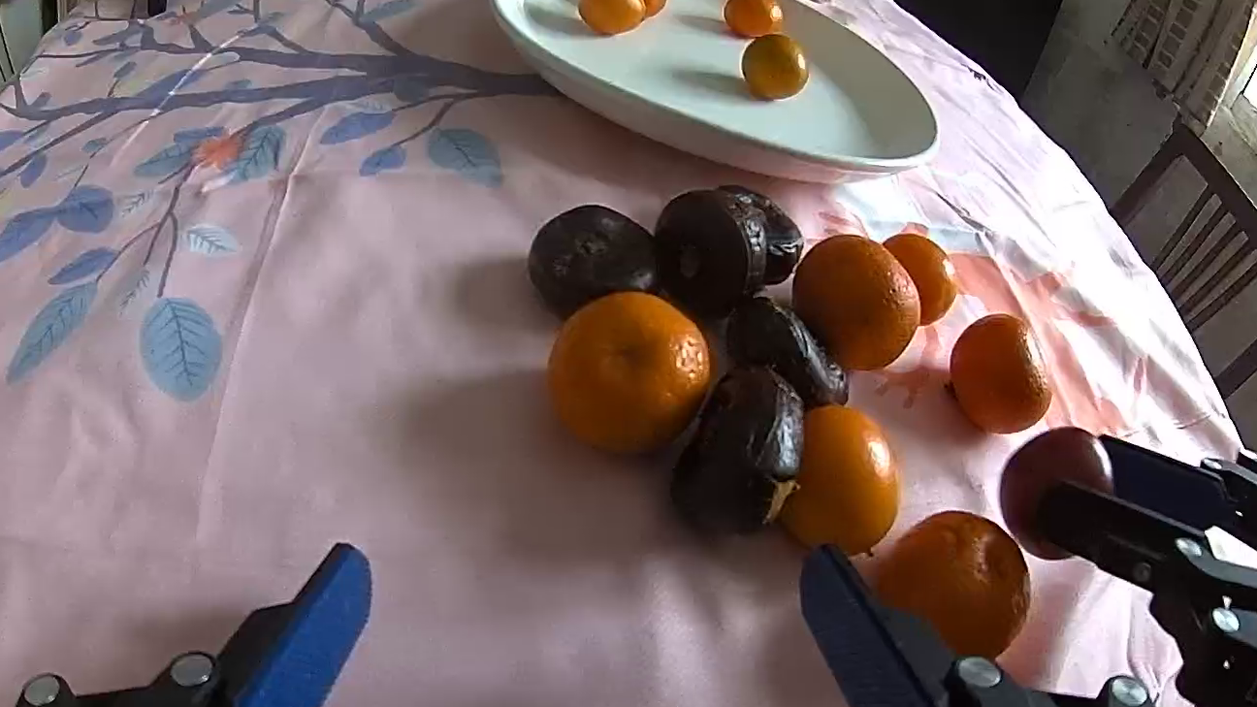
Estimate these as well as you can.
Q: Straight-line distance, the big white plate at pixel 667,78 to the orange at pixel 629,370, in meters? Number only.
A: 0.214
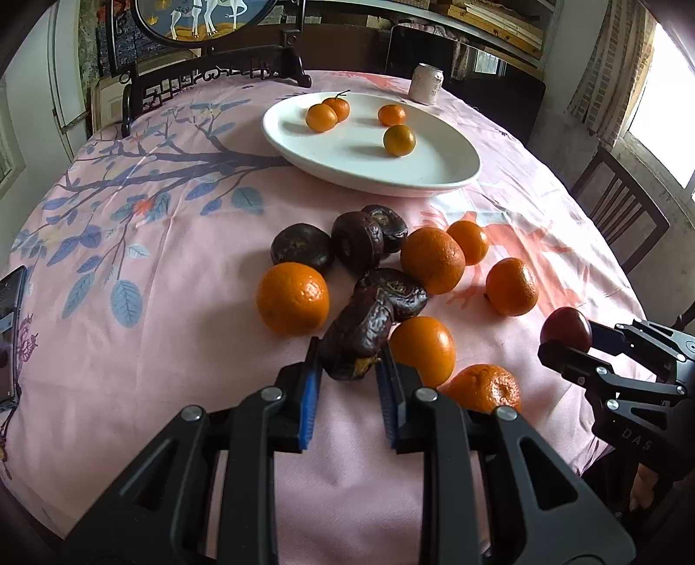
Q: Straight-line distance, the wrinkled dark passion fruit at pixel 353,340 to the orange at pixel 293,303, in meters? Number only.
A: 0.043
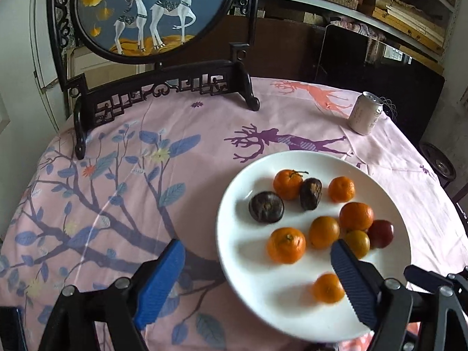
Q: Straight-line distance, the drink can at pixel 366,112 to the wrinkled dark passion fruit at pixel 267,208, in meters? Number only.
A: 0.328
